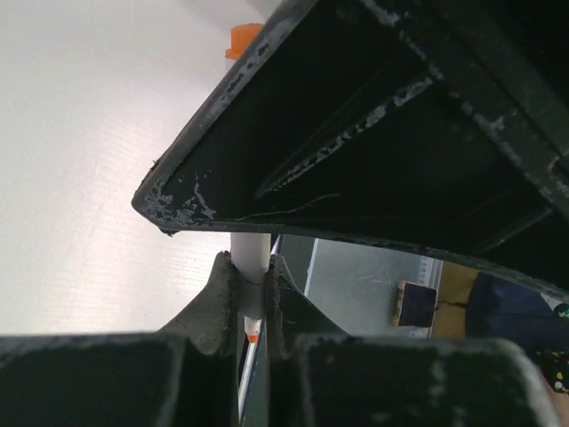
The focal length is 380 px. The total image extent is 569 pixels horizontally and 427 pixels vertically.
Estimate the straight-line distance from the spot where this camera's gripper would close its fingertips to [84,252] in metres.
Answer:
0.175

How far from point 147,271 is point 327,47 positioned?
0.275m

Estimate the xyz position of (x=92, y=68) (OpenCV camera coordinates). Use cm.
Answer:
(-13.6, -10.2, 25.9)

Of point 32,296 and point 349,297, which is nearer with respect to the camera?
point 32,296

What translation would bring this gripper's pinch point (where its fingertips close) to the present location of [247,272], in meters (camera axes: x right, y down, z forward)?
(0.000, 0.000, -0.032)

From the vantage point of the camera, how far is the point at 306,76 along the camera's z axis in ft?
0.235

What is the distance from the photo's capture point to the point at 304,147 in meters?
0.083

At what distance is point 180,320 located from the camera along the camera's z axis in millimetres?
81

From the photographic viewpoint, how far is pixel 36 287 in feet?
0.792

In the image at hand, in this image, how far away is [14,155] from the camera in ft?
0.745

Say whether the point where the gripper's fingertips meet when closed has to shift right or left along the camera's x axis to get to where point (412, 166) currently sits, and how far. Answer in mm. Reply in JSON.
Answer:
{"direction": "right", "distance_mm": 38}

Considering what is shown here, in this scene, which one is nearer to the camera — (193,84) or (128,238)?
(128,238)

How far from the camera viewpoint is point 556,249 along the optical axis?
8.1 cm

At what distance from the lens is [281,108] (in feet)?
0.254

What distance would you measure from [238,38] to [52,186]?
0.716 feet

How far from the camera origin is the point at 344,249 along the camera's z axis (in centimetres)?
51.6

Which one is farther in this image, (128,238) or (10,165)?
(128,238)

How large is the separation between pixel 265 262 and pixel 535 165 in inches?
2.94

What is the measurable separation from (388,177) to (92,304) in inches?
10.21

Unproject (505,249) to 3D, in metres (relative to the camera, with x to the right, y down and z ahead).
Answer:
(0.047, 0.008, 0.084)

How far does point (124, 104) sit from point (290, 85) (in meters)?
0.245

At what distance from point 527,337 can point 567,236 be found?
0.886m

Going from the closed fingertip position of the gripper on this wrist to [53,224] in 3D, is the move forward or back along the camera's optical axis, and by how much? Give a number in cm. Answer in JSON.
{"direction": "forward", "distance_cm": 9.8}

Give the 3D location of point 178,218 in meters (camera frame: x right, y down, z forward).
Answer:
(-0.029, 0.001, 0.102)

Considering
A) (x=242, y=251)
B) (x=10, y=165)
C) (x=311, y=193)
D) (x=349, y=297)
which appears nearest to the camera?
(x=311, y=193)

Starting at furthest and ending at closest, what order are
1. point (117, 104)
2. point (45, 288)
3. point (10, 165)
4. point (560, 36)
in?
point (117, 104)
point (45, 288)
point (10, 165)
point (560, 36)

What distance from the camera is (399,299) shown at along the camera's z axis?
64.1cm
